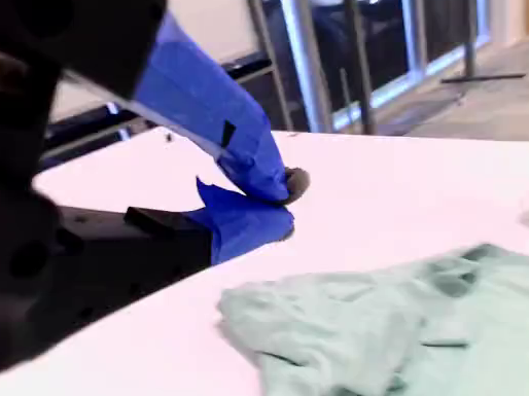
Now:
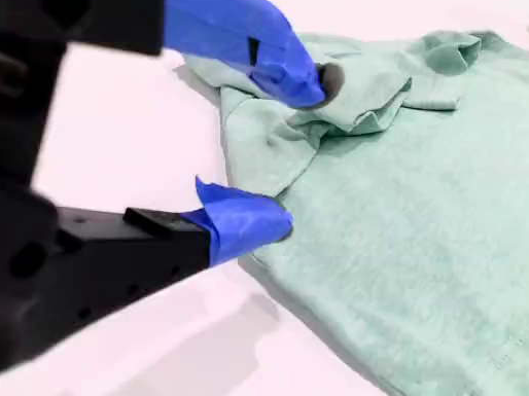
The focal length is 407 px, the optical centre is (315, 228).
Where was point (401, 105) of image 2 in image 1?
[420, 344]
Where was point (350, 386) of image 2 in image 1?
out of view
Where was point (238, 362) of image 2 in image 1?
out of view
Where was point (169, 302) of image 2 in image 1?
out of view
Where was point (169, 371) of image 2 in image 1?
out of view
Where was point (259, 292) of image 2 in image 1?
out of view
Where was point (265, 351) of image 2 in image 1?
out of view
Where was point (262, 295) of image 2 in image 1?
out of view
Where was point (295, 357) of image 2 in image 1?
out of view
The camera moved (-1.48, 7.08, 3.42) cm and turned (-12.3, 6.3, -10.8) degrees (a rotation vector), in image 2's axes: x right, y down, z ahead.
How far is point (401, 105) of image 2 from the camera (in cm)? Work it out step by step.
Same point in image 1: (420, 344)
Lens distortion: small
Without the rotation = (420, 344) rotated by (12.3, -6.3, 10.8) degrees = (356, 265)
Disparity in y = 265 - 105 = 160 px
Pixels from centre = 265 - 228 = 37 px
Depth = (focal length × move down - pixels from centre × move ahead) / disparity = (407 × 7.08 - 37 × 3.42) / 160 = (2881.56 - 126.54) / 160 = 2755.02 / 160 = 17.2 cm
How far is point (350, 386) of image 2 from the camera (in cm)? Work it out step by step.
Same point in image 1: out of view, so can't triangulate
Depth by eye ≈ 9.1 cm
